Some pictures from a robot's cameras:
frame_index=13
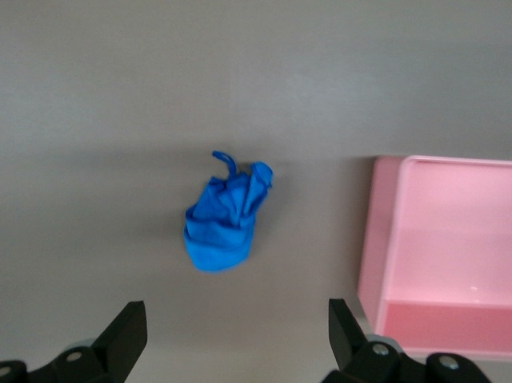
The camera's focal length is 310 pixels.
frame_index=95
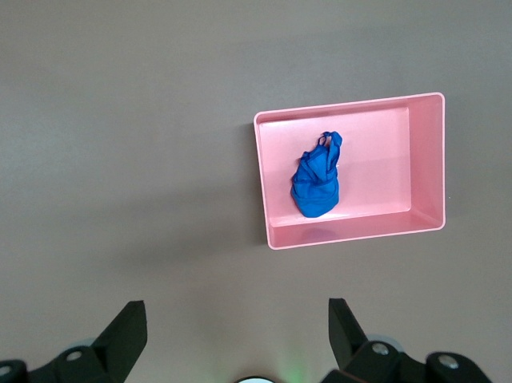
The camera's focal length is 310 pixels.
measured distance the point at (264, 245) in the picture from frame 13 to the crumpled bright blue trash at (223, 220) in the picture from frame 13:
8cm.
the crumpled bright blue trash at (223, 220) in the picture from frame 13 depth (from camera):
40cm.
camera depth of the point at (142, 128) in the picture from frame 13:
41cm.
